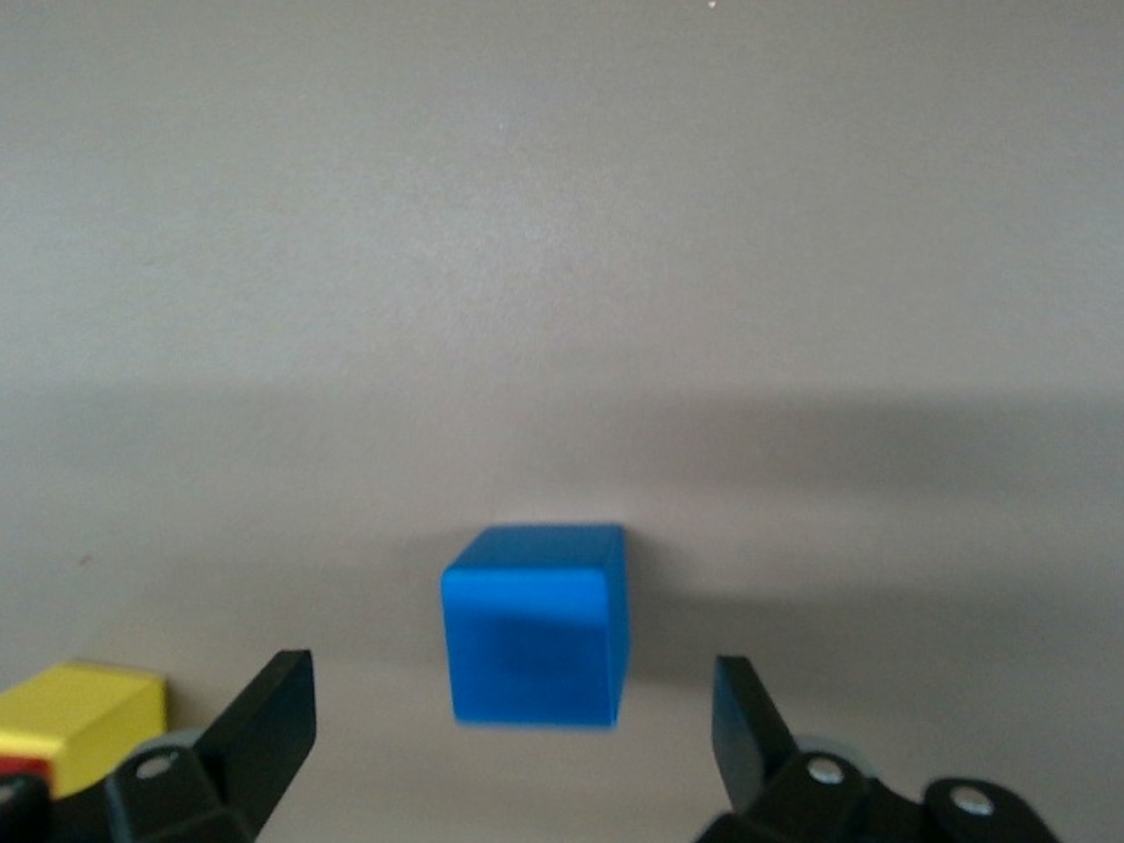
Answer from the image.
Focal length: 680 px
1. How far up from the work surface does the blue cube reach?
0.05m
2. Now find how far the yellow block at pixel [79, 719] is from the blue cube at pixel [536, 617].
0.19m
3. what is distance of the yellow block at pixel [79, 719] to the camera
0.25m
